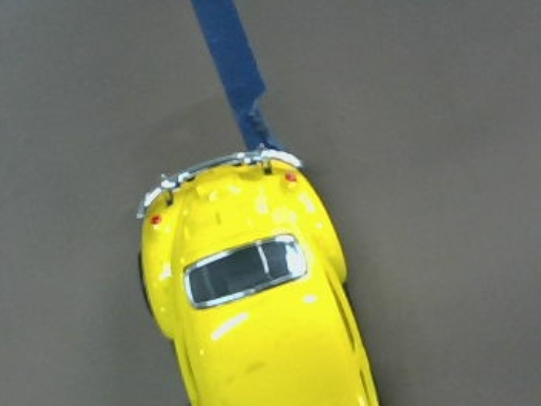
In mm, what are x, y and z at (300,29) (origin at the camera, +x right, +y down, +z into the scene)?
(8, -44, 181)

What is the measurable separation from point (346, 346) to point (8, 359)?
8.9 cm

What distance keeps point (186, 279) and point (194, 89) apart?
52 millimetres

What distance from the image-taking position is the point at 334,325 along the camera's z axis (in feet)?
0.517

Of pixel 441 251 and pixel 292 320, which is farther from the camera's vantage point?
pixel 441 251

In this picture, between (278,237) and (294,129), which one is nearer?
(278,237)

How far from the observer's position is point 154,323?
7.38 inches

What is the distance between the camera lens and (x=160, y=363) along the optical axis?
7.44 inches

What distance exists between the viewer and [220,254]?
0.156 m

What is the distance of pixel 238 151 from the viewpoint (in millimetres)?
184

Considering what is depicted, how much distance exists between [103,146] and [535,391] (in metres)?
0.133

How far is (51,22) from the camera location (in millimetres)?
176

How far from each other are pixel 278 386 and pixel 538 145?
0.309ft

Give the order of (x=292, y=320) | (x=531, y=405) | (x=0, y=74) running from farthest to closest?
(x=531, y=405) > (x=0, y=74) > (x=292, y=320)

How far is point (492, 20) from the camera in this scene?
0.606ft

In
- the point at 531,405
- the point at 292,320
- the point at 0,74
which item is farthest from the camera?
the point at 531,405

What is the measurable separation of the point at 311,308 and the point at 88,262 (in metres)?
0.063

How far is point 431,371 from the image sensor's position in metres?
0.195

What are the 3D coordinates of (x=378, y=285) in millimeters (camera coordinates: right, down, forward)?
(29, 22, 191)

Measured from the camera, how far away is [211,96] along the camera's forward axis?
18.1cm

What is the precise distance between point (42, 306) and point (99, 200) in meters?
0.031

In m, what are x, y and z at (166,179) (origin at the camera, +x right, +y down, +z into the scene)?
(-0.026, -0.006, 0.182)
